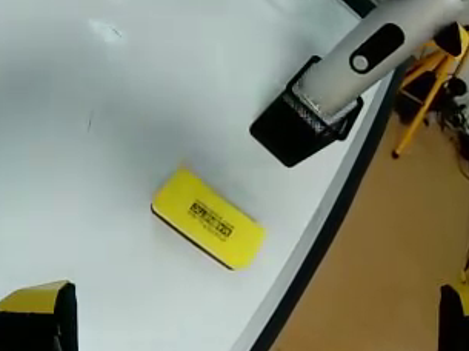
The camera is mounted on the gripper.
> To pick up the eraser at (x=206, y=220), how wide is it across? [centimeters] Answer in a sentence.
The span of the eraser at (x=206, y=220) from edge to edge is 5.2 cm.
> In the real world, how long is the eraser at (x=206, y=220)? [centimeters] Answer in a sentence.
The object referred to as the eraser at (x=206, y=220) is roughly 11.2 cm long.
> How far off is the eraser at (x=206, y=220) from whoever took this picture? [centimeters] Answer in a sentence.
The eraser at (x=206, y=220) sits 29.6 cm from the camera.
